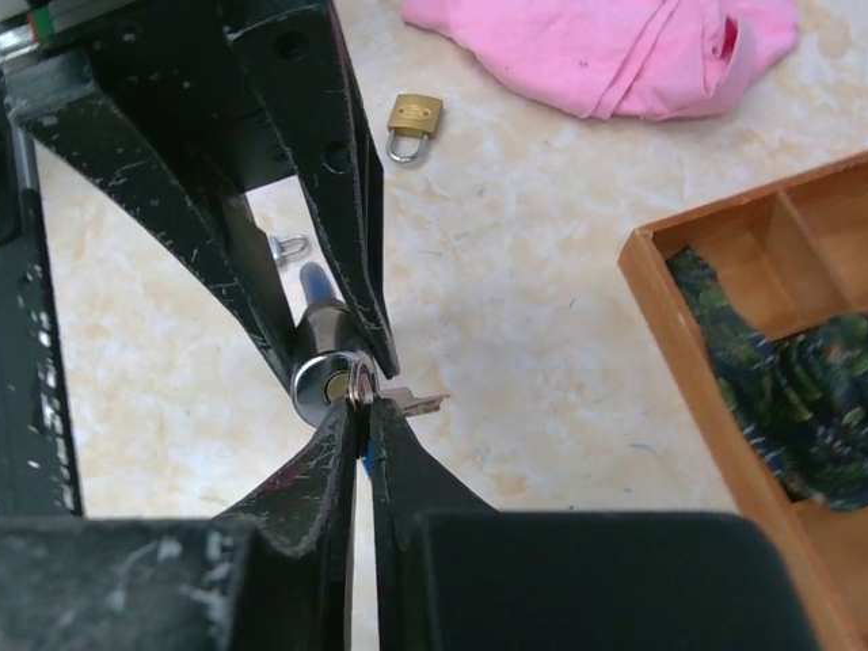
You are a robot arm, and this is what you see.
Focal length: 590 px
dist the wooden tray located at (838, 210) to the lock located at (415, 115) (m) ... 0.296
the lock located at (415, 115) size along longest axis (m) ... 0.056
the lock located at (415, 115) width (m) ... 0.037
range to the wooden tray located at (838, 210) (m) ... 0.381
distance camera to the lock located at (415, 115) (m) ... 0.449
